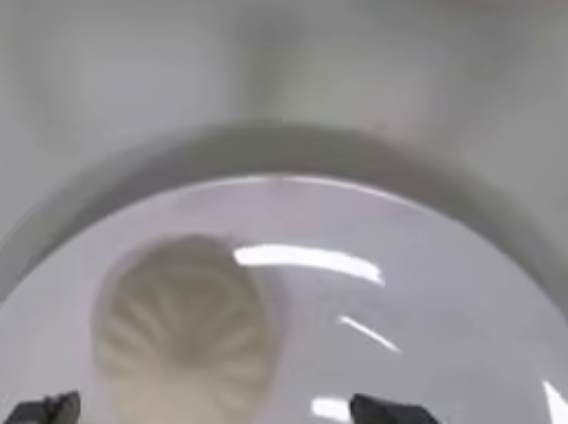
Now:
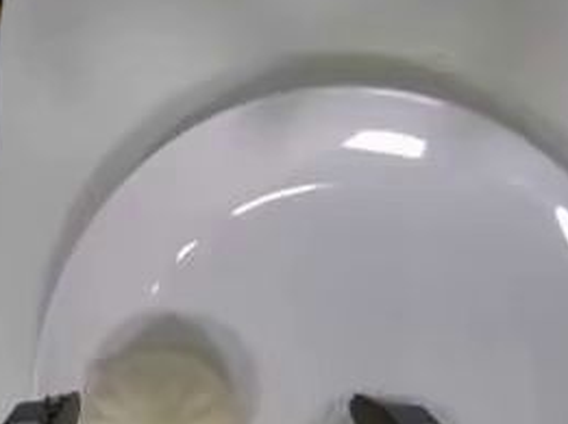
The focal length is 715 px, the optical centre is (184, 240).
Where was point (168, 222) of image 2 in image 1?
[70, 329]
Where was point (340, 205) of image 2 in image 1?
[268, 303]
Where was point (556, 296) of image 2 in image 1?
[509, 403]
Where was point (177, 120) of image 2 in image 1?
[80, 203]
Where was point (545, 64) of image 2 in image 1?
[500, 134]
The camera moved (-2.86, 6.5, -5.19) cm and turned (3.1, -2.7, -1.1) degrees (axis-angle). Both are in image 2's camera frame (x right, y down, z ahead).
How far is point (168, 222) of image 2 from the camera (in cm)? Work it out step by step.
Match in image 1: (70, 329)
Lens distortion: small
With the camera's turn undone = (70, 329) rotated by (-3.1, 2.7, 1.1) degrees = (101, 366)
Shift in y = 366 - 222 = 144 px
Pixels from centre = 366 - 240 = 126 px
Depth = (focal length × move down - pixels from centre × move ahead) / shift = (715 × 6.5 - 126 × (-5.19)) / 144 = (4647.5 - (-653.94)) / 144 = 5301.44 / 144 = 36.8 cm
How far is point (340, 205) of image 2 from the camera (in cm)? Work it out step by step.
Match in image 1: (268, 303)
Lens distortion: small
With the camera's turn undone = (268, 303) rotated by (-3.1, 2.7, 1.1) degrees = (301, 345)
Shift in y = 345 - 205 = 140 px
Pixels from centre = 345 - 240 = 105 px
Depth = (focal length × move down - pixels from centre × move ahead) / shift = (715 × 6.5 - 105 × (-5.19)) / 140 = (4647.5 - (-544.95)) / 140 = 5192.45 / 140 = 37.1 cm
